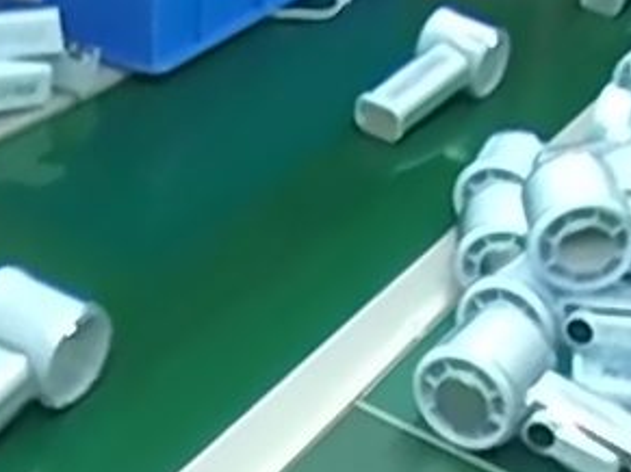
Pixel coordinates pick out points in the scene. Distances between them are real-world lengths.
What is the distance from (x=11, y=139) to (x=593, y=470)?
518 mm

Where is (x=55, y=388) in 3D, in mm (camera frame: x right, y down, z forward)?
(-130, 77, 640)

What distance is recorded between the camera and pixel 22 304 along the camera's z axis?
650 mm

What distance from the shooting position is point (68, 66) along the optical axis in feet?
3.12

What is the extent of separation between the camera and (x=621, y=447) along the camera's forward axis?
0.62 m

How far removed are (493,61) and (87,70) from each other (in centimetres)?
31.6

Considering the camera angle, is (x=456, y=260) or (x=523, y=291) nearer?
(x=523, y=291)

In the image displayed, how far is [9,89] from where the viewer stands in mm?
916

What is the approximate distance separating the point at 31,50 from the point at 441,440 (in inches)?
17.83

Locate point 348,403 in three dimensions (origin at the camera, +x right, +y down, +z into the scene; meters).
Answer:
(0.018, 0.090, 0.677)

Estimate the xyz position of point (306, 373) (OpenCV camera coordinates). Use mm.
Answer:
(-5, 76, 696)

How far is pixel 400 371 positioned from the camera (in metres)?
0.69

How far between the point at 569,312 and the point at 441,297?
88 mm

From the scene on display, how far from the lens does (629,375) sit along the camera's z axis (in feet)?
2.18

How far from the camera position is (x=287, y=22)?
3.737ft

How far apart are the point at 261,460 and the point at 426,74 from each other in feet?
1.34

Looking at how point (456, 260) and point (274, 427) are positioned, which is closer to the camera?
point (274, 427)

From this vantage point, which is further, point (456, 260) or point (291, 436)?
point (456, 260)

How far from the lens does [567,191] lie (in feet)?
2.28

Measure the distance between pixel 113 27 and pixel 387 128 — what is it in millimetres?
228

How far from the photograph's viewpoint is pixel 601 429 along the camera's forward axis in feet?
2.06
